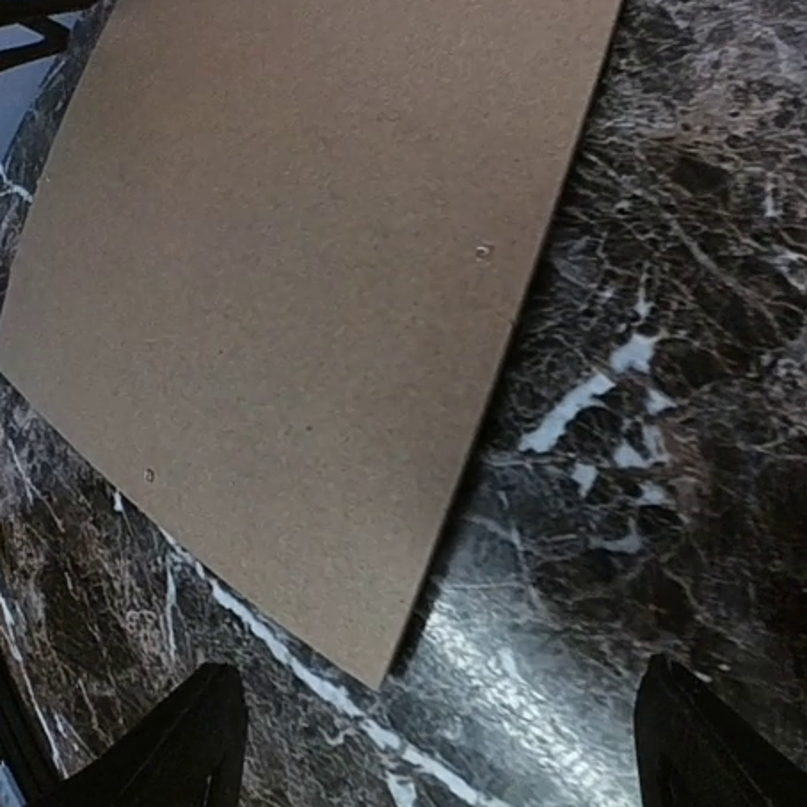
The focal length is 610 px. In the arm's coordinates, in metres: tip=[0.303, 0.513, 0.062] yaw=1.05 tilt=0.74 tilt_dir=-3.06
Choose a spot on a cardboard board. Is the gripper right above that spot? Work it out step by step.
Cardboard board: pixel (310, 159)
Going straight down, the gripper lands at: (530, 637)
Offset right in the picture ~ -0.065 m
Offset up in the picture ~ 0.134 m
Picture right, in the arm's axes = (cos(yaw), sin(yaw)) = (cos(1.05), sin(1.05)) = (0.498, 0.867)
Picture up, in the arm's axes = (-sin(yaw), cos(yaw)) = (-0.867, 0.498)
Move = offset right * picture right + offset up * picture up = -0.065 * (0.498, 0.867) + 0.134 * (-0.867, 0.498) = (-0.149, 0.010) m
New position = tip + move = (0.303, 0.513) + (-0.149, 0.010) = (0.154, 0.523) m
Distance to move = sqrt((-0.149)**2 + 0.010**2) = 0.149 m
Lined up (within 0.02 m)? 0.149 >= 0.02, so no
